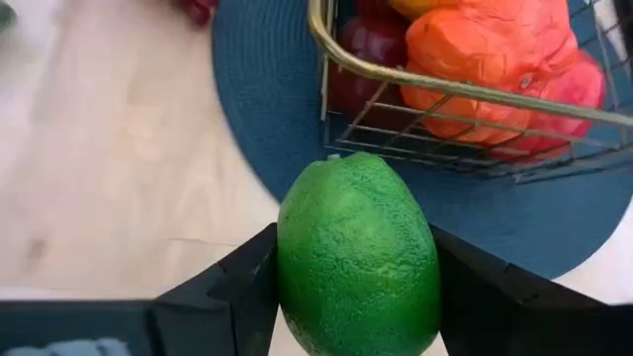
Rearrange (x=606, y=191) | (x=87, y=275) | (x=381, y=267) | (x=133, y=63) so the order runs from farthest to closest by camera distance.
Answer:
(x=606, y=191) → (x=133, y=63) → (x=87, y=275) → (x=381, y=267)

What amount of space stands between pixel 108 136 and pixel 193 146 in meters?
0.052

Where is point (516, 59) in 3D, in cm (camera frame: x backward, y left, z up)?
(-13.4, -8.4, 5.1)

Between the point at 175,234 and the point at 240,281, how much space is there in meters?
0.145

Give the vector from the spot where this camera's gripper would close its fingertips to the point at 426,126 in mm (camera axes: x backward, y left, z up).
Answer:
(-60, -47, 47)

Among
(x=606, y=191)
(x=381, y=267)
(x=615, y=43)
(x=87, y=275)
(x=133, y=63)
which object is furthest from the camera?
(x=615, y=43)

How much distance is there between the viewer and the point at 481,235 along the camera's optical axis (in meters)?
0.228

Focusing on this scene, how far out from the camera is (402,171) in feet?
0.760

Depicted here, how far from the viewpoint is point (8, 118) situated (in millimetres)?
192

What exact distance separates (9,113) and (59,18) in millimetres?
75

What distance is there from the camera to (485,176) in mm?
245

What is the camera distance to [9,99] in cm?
19.6

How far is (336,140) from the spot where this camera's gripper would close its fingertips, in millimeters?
118

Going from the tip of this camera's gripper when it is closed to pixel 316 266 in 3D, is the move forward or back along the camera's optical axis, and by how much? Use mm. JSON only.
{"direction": "back", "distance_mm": 29}

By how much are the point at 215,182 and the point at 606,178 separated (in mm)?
313

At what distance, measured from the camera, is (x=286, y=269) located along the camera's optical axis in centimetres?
8.6

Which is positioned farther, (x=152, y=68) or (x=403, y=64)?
(x=152, y=68)

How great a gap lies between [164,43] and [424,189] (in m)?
0.215

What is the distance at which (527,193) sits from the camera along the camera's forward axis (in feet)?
0.811

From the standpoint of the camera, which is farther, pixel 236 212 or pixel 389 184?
pixel 236 212

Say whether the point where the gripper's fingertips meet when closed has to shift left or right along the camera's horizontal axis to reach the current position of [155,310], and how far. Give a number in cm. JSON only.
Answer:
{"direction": "left", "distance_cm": 2.9}

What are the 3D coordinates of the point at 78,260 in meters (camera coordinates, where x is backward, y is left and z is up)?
(-0.178, 0.134, -0.045)

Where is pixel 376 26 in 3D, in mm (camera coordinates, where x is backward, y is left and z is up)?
(-188, -35, 91)

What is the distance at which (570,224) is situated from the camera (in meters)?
0.245

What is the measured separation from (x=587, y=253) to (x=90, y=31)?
396 mm

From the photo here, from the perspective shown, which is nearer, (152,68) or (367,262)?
(367,262)

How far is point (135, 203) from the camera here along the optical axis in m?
0.192
